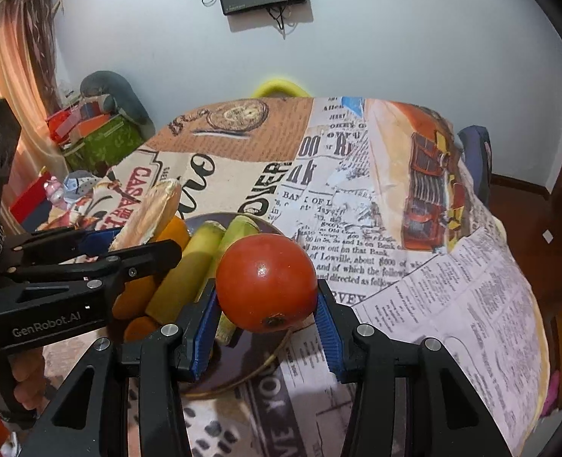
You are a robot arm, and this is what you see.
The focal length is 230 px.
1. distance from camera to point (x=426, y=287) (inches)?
7.0 in
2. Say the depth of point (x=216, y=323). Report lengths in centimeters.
9.8 cm
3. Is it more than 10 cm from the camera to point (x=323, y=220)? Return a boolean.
true
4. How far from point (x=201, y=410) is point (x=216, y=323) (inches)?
3.9 in
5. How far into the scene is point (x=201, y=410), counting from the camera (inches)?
5.0 in
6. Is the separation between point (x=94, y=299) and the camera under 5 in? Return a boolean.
true
